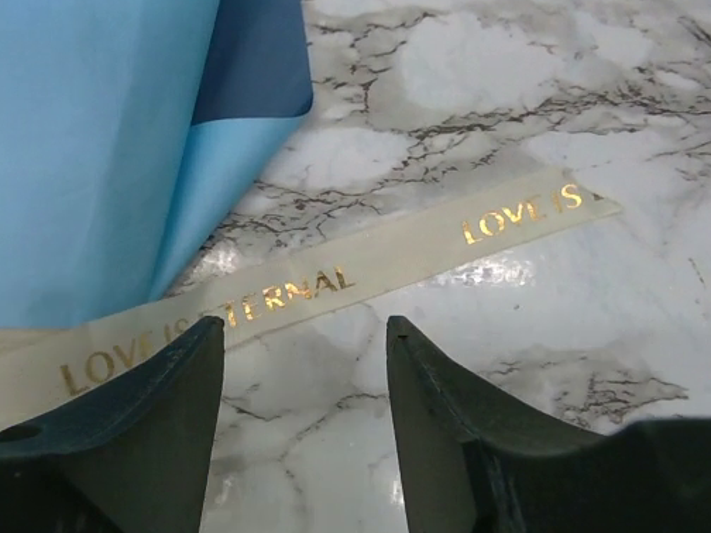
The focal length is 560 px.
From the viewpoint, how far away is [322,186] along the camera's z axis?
8.51 inches

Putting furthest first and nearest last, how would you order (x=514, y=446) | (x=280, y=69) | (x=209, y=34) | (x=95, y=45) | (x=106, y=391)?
(x=280, y=69)
(x=209, y=34)
(x=95, y=45)
(x=106, y=391)
(x=514, y=446)

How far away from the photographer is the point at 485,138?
0.734ft

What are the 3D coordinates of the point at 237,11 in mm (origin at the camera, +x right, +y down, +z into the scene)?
(-47, -102, 217)

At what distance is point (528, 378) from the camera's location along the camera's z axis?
0.22m

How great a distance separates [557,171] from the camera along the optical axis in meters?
0.23

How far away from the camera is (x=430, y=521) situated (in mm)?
92

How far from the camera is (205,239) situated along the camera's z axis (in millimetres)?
203

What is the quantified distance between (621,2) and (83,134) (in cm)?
21.8

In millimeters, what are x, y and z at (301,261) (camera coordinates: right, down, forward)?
(-21, -2, 213)

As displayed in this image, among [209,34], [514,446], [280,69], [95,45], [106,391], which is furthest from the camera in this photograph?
[280,69]

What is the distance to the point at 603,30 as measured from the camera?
233 mm

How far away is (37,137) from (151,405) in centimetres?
10.8

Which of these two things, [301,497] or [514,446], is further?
[301,497]

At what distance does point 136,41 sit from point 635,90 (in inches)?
7.65

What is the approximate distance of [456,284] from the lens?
0.22 m

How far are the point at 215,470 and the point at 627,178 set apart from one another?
7.78 inches

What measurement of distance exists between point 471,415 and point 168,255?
0.471 ft

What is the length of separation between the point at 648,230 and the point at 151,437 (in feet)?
0.69

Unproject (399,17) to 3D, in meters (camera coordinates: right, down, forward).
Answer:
(0.018, -0.102, 0.225)

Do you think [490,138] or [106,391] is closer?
[106,391]

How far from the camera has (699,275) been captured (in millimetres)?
227
